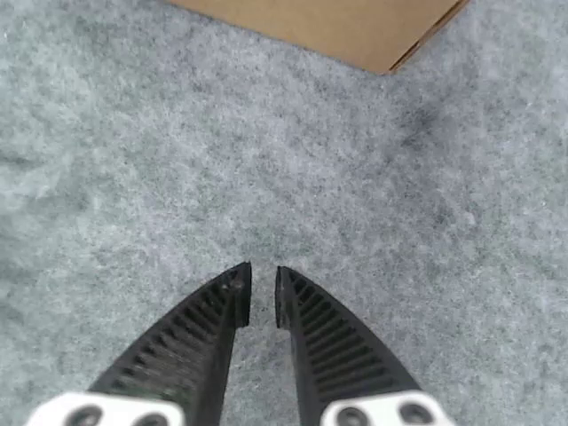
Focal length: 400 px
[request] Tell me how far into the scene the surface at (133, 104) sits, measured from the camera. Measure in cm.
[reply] 19.6 centimeters
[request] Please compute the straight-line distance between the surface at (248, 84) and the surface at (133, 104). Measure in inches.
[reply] 2.3 inches
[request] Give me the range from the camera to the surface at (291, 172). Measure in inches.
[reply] 8.2 inches
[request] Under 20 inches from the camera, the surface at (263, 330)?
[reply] Yep
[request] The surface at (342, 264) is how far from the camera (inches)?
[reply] 8.3 inches
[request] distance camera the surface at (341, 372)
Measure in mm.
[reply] 90 millimeters
